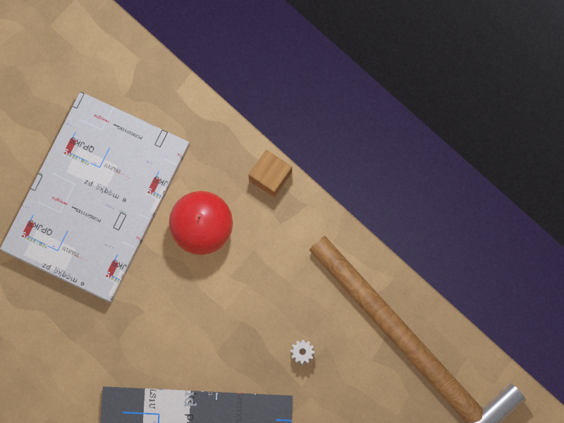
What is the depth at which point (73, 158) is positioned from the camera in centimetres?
213.8

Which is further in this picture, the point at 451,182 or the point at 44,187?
the point at 451,182

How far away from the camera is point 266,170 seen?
6.945 feet

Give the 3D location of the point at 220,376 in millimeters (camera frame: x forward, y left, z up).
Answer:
(2110, 70, -187)

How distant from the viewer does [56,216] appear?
6.972 ft

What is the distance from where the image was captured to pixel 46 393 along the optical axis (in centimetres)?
210.7

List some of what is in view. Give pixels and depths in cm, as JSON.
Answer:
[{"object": "gear", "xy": [302, 347], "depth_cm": 209.6}]

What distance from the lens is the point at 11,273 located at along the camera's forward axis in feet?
6.998

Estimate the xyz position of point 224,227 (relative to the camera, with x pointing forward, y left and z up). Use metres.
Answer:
(2.086, 0.065, -0.018)

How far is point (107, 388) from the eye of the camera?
209.8 cm

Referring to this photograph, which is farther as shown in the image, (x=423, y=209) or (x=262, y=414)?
(x=423, y=209)

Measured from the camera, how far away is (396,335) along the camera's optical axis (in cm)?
209.3

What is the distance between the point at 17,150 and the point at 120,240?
166 millimetres

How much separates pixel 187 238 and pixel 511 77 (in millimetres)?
662

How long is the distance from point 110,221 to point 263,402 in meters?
0.272

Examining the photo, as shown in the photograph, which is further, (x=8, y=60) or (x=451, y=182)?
(x=451, y=182)

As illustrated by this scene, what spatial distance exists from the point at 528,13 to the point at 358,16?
63.9 cm

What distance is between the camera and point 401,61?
9.554ft
